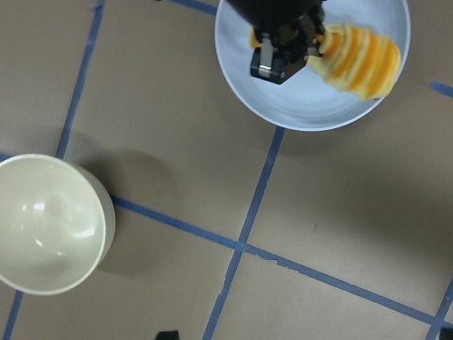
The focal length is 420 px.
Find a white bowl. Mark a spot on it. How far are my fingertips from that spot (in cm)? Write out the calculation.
Where the fingertips would meet: at (306, 338), depth ≈ 16.0 cm
White bowl: at (46, 212), depth ≈ 49.7 cm
Ahead = object depth − fingertip depth = 49.7 − 16.0 = 33.7 cm
Right of the fingertips ≈ -28.1 cm
Down from the fingertips ≈ -2.8 cm
Distance = √(ahead² + right² + down²) = √(33.7² + (-28.1)² + (-2.8)²) = 44.0 cm
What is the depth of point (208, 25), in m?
0.47
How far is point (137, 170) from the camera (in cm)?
49.2
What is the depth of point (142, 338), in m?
0.51
